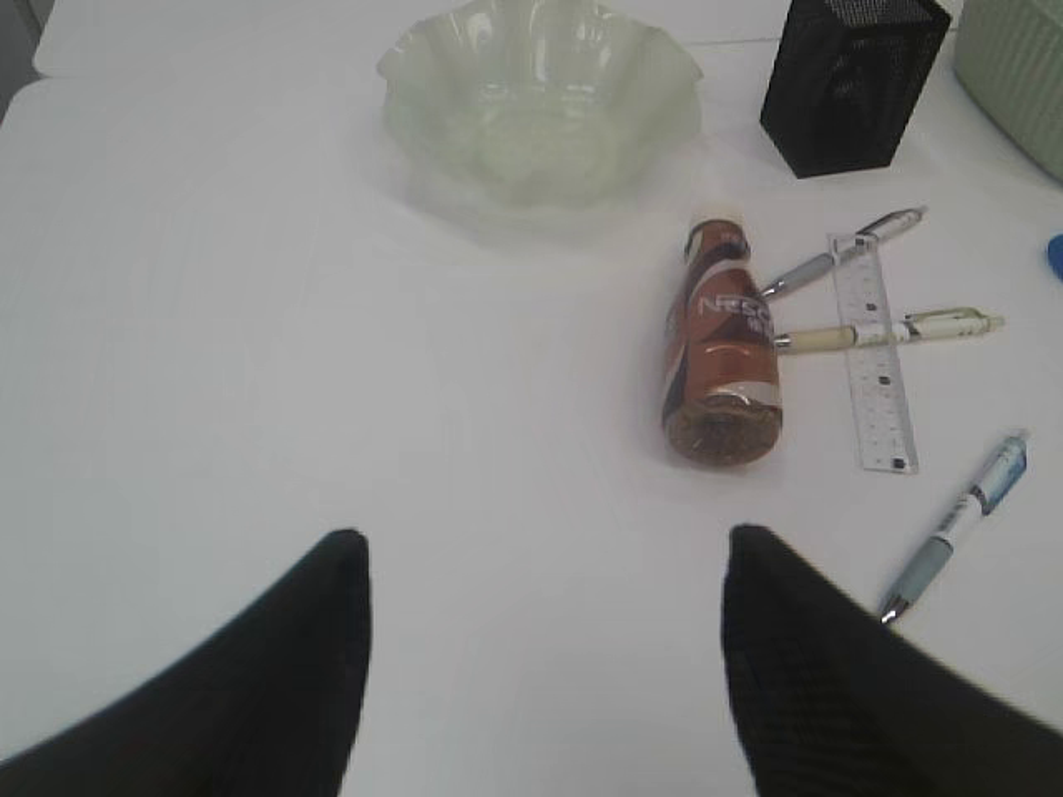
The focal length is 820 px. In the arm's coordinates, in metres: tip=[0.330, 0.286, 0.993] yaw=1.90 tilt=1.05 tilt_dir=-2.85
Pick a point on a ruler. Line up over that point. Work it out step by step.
Ruler: pixel (876, 386)
Spot straight below the gripper: below the image
Offset right in the image ~ 0.196 m
Offset up in the image ~ 0.226 m
Image right, in the arm's axes = (cos(yaw), sin(yaw)) = (cos(1.90), sin(1.90)) = (-0.323, 0.946)
Image up, in the arm's axes = (-sin(yaw), cos(yaw)) = (-0.946, -0.323)
Move = offset right * image right + offset up * image up = 0.196 * (-0.323, 0.946) + 0.226 * (-0.946, -0.323) = (-0.277, 0.112) m
Target = tip + move = (0.330, 0.286) + (-0.277, 0.112) = (0.053, 0.398) m
Length of the move = sqrt((-0.277)**2 + 0.112**2) = 0.299 m
Already lined up (within 0.02 m)? 0.299 >= 0.02, so no
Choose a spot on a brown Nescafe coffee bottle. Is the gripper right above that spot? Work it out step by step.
Brown Nescafe coffee bottle: pixel (721, 382)
Spot straight below the gripper: below the image
Offset right in the image ~ 0.094 m
Offset up in the image ~ 0.183 m
Image right, in the arm's axes = (cos(yaw), sin(yaw)) = (cos(1.90), sin(1.90)) = (-0.323, 0.946)
Image up, in the arm's axes = (-sin(yaw), cos(yaw)) = (-0.946, -0.323)
Move = offset right * image right + offset up * image up = 0.094 * (-0.323, 0.946) + 0.183 * (-0.946, -0.323) = (-0.203, 0.030) m
Target = tip + move = (0.330, 0.286) + (-0.203, 0.030) = (0.127, 0.316) m
Length of the move = sqrt((-0.203)**2 + 0.030**2) = 0.205 m
Lined up (within 0.02 m)? 0.205 >= 0.02, so no
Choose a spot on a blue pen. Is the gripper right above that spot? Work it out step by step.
Blue pen: pixel (1005, 469)
Spot straight below the gripper: below the image
Offset right in the image ~ 0.245 m
Offset up in the image ~ 0.171 m
Image right, in the arm's axes = (cos(yaw), sin(yaw)) = (cos(1.90), sin(1.90)) = (-0.323, 0.946)
Image up, in the arm's axes = (-sin(yaw), cos(yaw)) = (-0.946, -0.323)
Move = offset right * image right + offset up * image up = 0.245 * (-0.323, 0.946) + 0.171 * (-0.946, -0.323) = (-0.241, 0.177) m
Target = tip + move = (0.330, 0.286) + (-0.241, 0.177) = (0.089, 0.463) m
Length of the move = sqrt((-0.241)**2 + 0.177**2) = 0.299 m
Lined up (within 0.02 m)? 0.299 >= 0.02, so no
